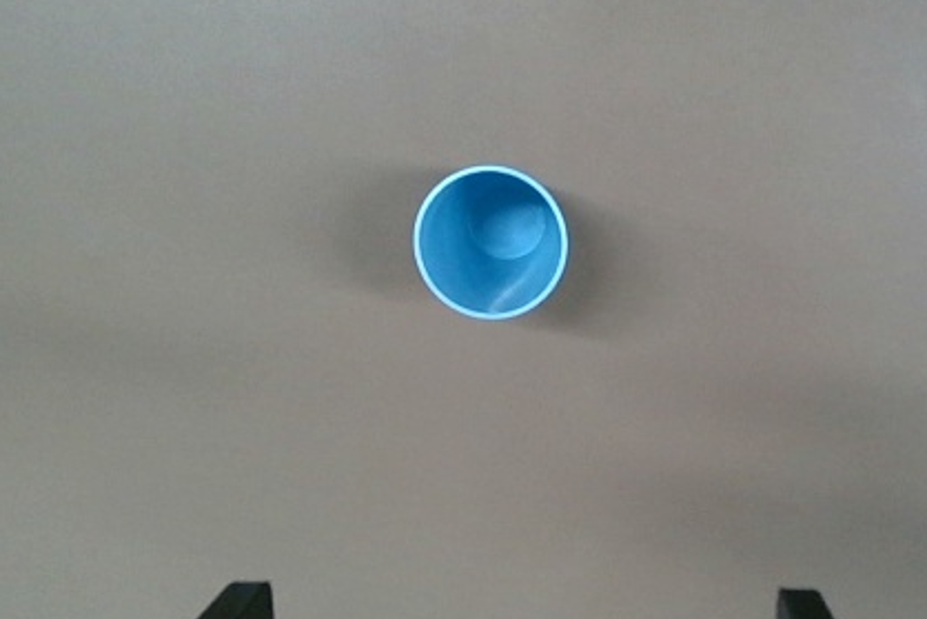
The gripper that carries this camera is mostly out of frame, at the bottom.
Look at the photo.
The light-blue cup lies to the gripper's left.
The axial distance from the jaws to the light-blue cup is 39 centimetres.
